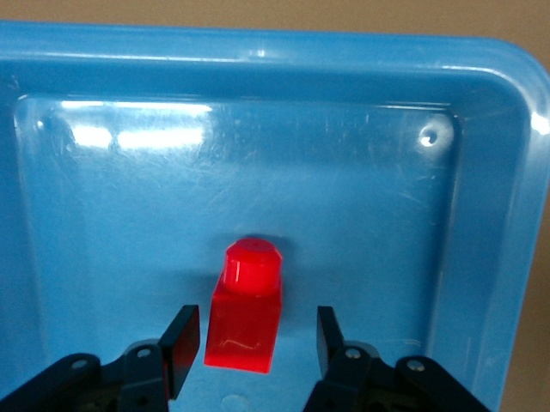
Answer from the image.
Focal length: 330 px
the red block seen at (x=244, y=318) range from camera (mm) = 148
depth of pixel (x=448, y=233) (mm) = 170
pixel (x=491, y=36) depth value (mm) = 150
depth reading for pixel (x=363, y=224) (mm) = 170
